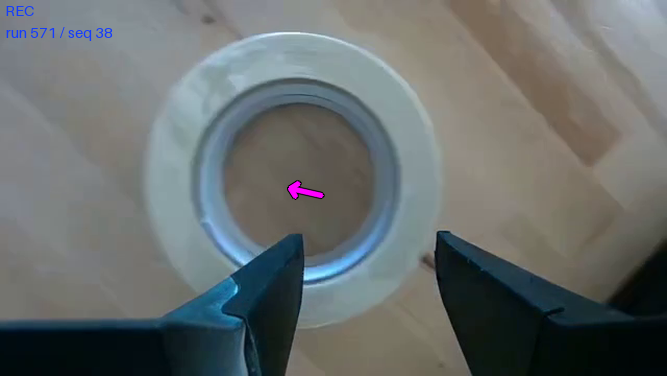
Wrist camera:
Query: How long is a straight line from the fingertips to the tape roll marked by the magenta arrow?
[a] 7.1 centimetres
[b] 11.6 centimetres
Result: [a]
